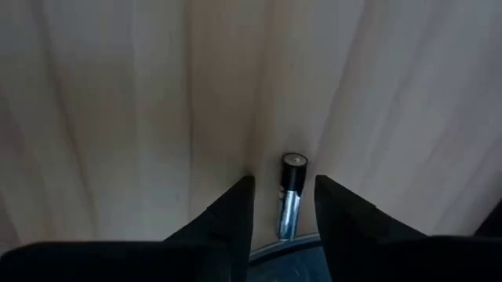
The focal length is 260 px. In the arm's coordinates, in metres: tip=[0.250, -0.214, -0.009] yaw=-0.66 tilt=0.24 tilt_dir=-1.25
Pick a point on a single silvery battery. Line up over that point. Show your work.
Single silvery battery: pixel (290, 195)
Going straight down, the gripper lands at: (277, 185)
Error right in the picture ≈ 0.005 m
Error up in the picture ≈ -0.003 m
Picture right, in the arm's axes = (cos(yaw), sin(yaw)) = (cos(-0.66), sin(-0.66)) = (0.790, -0.613)
Picture up, in the arm's axes = (-sin(yaw), cos(yaw)) = (0.613, 0.790)
Move = error right * picture right + error up * picture up = 0.005 * (0.790, -0.613) + (-0.003) * (0.613, 0.790) = (0.002, -0.005) m
Goal = tip + move = (0.250, -0.214) + (0.002, -0.005) = (0.252, -0.219) m
Length of the move = sqrt(0.002^2 + (-0.005)^2) = 0.005 m
Lined up before the move (within 0.02 m)? 0.005 < 0.02, so yes
